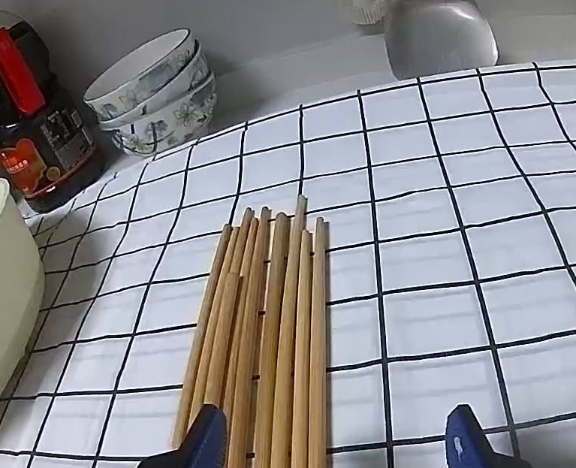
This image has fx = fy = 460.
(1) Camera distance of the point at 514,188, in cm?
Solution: 24.5 cm, roughly.
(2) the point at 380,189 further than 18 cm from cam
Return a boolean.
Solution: True
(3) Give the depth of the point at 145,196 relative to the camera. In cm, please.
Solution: The depth is 36.4 cm.
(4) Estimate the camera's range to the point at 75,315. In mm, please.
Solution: That's 288 mm.
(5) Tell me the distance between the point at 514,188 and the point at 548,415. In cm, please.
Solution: It's about 14.3 cm.
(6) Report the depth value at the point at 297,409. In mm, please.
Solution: Close to 177 mm.
